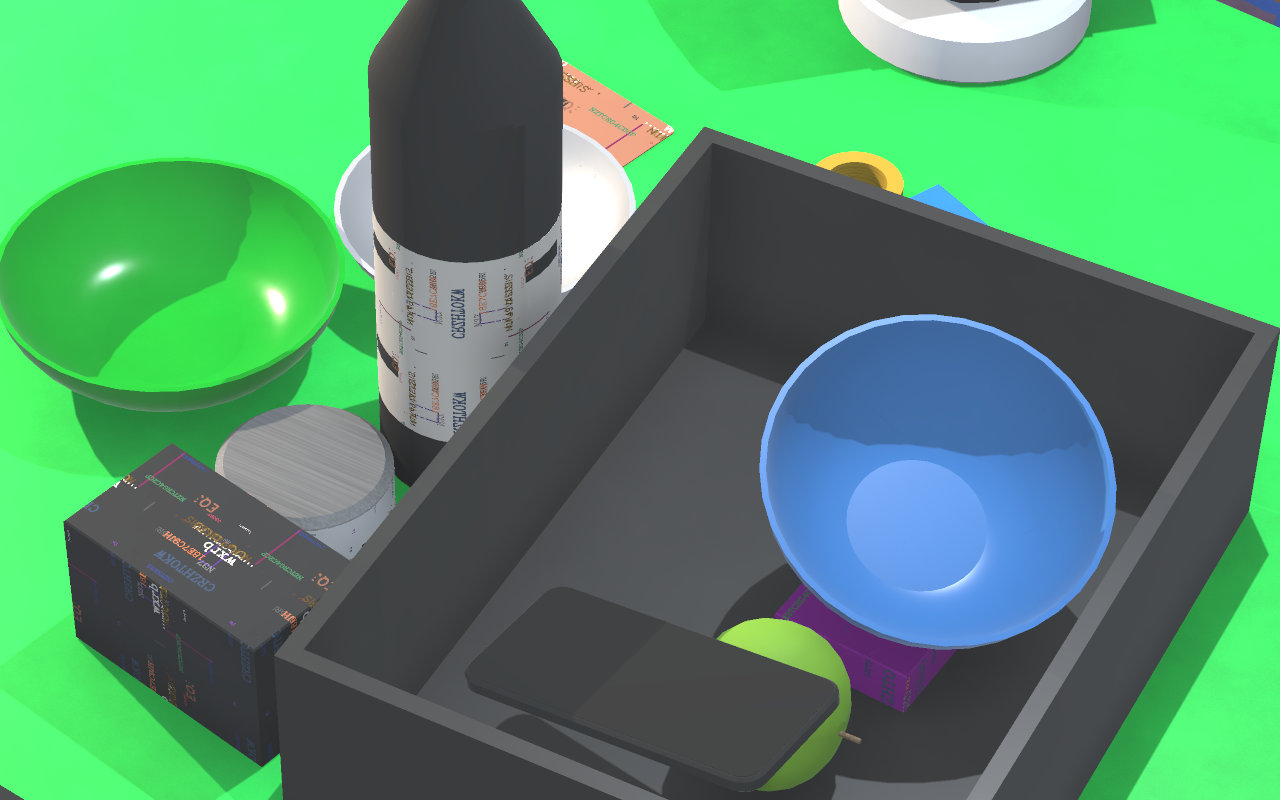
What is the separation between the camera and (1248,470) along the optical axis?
1920mm

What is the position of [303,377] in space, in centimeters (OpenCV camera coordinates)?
(-16.7, -1.1, 201.1)

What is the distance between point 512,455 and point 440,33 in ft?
0.68

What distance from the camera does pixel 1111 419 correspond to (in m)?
1.95

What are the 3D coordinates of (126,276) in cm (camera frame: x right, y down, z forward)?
(-26.1, -6.3, 205.3)

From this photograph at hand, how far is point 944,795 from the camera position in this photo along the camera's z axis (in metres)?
1.82

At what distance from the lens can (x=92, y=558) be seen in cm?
182.7

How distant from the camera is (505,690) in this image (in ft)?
5.78

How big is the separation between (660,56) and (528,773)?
24.70 inches

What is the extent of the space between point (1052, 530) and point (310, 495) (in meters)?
0.35

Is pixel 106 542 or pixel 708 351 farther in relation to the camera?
pixel 708 351

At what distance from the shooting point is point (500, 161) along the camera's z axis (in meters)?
1.80

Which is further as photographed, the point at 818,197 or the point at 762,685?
the point at 818,197

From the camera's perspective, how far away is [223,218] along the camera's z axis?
206.1 cm

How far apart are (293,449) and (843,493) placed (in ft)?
0.86

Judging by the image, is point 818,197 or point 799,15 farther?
point 799,15

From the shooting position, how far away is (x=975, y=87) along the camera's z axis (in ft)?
7.17
